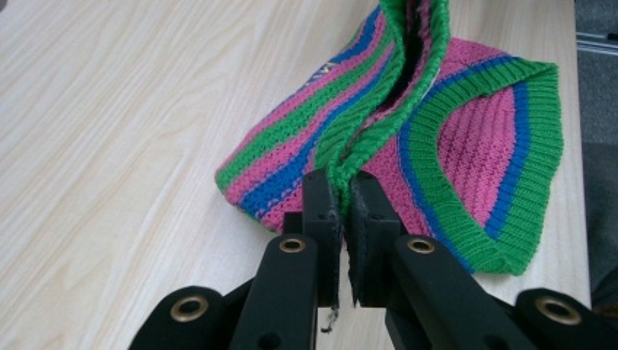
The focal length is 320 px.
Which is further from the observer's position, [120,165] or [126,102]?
[126,102]

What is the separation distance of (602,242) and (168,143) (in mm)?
320

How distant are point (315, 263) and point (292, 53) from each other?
0.203m

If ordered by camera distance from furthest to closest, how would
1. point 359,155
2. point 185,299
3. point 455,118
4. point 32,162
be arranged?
point 32,162 > point 455,118 > point 359,155 > point 185,299

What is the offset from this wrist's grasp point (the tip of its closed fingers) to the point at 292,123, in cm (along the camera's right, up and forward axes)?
(-1.9, 3.4, 5.8)

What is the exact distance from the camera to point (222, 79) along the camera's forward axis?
0.757ft

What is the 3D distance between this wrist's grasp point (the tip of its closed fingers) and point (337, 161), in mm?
13

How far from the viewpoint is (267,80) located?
0.226 meters

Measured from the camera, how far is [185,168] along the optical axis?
7.76 inches

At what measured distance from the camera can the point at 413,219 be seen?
0.161m

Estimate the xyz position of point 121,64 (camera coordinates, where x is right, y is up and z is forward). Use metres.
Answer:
(-0.147, 0.087, 0.249)

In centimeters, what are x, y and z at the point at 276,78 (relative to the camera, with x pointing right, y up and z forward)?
(-2.2, 6.9, 22.7)

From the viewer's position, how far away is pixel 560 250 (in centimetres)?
15.4

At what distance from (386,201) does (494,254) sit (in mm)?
88

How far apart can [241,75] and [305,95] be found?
0.074 m

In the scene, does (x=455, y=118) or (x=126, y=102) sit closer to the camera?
(x=455, y=118)

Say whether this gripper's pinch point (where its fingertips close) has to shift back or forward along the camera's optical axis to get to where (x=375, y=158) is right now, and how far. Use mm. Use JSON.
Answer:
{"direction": "forward", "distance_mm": 64}

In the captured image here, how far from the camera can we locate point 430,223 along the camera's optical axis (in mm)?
158

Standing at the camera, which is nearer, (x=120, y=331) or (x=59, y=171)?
(x=120, y=331)

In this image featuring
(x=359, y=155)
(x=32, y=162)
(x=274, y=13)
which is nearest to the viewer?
(x=359, y=155)

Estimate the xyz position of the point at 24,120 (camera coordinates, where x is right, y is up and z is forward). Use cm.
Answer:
(-20.7, 3.9, 22.8)

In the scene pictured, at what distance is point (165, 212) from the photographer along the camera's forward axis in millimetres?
184

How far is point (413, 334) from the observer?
6.7 cm

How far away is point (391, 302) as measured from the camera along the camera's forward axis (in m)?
0.078

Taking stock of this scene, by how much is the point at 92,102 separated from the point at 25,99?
5.7 centimetres

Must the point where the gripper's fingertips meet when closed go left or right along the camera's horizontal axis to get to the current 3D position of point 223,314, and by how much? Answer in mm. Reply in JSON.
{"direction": "left", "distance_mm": 26}

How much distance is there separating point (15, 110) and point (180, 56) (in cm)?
12.7
